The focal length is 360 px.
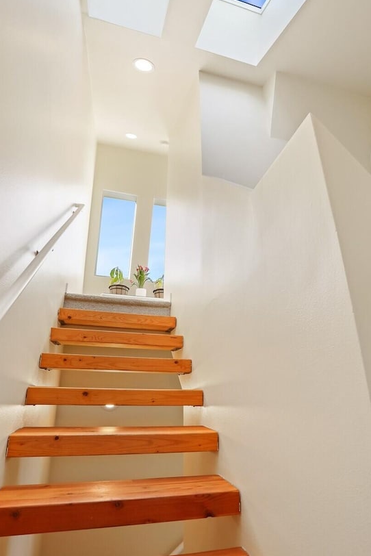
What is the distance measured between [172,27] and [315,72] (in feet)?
3.69

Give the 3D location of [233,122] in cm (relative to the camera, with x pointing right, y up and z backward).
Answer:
(38, 121, -274)

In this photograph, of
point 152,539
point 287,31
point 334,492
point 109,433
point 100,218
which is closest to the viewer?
point 334,492

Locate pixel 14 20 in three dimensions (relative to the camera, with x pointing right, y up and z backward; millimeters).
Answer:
(-593, 892, -1225)

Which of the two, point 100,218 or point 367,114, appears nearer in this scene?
point 367,114

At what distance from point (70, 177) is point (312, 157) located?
1.97m

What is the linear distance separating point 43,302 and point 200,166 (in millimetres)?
1452

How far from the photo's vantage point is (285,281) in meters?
1.21

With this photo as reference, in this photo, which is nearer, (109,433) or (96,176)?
(109,433)

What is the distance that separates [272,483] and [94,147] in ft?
12.9

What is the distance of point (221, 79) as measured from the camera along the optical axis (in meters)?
2.86

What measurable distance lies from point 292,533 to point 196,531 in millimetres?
1187

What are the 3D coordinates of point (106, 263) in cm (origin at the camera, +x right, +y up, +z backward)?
(-99, 18, -449)

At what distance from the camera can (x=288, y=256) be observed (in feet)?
3.98

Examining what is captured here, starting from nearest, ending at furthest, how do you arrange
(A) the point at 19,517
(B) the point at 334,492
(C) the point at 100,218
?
(B) the point at 334,492, (A) the point at 19,517, (C) the point at 100,218

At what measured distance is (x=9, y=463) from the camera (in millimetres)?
1465

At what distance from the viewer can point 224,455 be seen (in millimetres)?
1615

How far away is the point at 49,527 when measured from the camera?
118cm

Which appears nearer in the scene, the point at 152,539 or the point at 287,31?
the point at 287,31

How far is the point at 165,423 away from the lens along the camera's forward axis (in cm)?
323

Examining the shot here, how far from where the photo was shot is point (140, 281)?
4195 millimetres

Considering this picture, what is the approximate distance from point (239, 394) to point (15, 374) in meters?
0.96

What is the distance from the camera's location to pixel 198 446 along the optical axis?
1.65m
